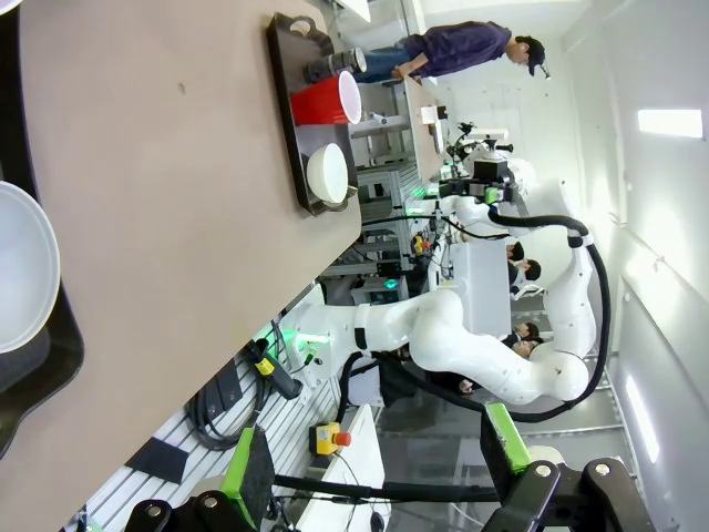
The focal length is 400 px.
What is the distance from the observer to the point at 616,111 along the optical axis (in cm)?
310.4

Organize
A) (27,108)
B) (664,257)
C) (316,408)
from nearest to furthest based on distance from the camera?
(27,108) → (316,408) → (664,257)

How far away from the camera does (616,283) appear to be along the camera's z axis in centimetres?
345.0

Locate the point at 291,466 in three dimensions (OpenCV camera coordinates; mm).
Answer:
(-149, 465, 881)

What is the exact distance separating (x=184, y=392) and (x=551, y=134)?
15.144ft

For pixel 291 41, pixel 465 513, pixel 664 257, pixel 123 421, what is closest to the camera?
pixel 123 421

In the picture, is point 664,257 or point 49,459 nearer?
point 49,459

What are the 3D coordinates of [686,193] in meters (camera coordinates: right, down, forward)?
(2.450, -0.581, 2.192)

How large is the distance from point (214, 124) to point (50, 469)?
449 mm

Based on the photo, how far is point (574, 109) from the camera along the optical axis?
3809 mm

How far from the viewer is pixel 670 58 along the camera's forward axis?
80.77 inches

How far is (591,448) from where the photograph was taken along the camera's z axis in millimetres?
2676

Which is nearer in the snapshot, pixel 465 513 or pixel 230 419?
pixel 230 419

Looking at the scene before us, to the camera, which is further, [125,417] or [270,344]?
[270,344]

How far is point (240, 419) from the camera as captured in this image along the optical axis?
737mm

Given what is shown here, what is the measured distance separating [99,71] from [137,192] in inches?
5.40

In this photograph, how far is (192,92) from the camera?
1.470 ft

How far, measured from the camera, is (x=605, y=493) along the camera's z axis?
2.78 inches

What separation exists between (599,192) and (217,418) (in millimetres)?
4357

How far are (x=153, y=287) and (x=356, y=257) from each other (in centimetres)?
226.5

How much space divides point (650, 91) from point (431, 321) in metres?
3.252

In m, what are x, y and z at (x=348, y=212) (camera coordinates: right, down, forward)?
(-0.013, -0.143, 0.951)

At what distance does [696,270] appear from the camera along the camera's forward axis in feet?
6.945
